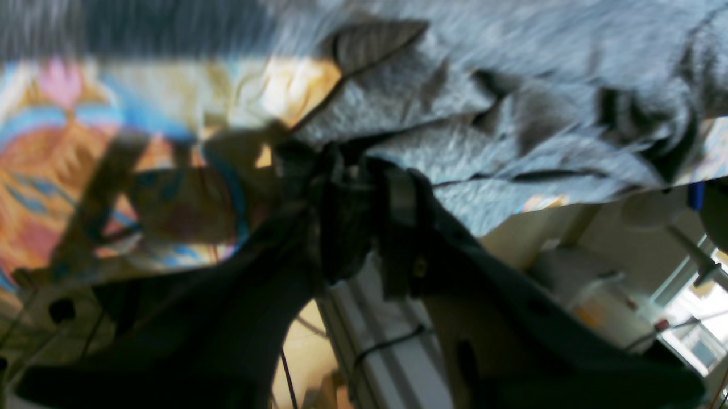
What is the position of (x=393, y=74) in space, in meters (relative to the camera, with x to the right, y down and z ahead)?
(0.009, -0.049, 0.113)

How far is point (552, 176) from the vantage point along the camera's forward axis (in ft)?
0.610

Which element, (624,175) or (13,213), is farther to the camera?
(624,175)

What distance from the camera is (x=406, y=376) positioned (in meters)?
0.189

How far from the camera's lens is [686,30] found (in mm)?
164

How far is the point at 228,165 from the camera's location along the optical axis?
0.363 feet

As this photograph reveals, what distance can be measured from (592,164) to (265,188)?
197mm

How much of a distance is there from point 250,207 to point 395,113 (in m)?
0.067

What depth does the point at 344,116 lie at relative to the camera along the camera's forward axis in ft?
0.376

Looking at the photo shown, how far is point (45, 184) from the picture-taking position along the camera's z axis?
0.296 feet

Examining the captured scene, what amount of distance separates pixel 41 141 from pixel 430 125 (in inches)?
4.99

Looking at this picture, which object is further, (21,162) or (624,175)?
(624,175)

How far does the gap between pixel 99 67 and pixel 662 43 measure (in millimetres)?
248

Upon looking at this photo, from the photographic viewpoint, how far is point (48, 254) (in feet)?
0.327

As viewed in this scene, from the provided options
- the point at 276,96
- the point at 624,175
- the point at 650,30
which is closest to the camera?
the point at 276,96

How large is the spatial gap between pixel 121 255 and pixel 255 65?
0.082 meters

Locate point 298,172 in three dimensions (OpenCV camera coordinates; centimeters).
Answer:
(-2.6, -1.3, 11.5)

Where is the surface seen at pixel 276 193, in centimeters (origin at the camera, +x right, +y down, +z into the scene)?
(-3.7, -0.6, 12.4)

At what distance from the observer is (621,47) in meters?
0.151

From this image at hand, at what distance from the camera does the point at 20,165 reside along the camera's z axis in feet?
0.281

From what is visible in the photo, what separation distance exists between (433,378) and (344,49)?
188 mm

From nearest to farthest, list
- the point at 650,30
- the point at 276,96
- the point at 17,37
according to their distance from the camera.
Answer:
the point at 17,37, the point at 276,96, the point at 650,30
